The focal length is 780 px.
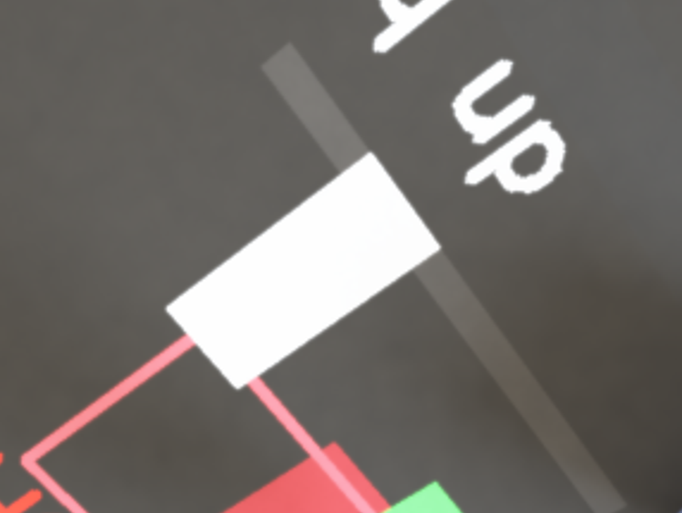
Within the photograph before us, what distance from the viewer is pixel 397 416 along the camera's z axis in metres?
0.095

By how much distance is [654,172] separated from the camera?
0.089 metres

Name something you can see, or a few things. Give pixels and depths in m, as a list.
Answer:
- book [342, 294]: 0.089 m

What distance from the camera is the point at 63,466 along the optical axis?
9.2cm

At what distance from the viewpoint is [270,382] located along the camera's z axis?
92mm

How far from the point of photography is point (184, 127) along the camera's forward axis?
3.21 inches

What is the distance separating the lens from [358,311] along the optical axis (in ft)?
0.295

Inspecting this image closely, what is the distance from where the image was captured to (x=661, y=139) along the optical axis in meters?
0.088
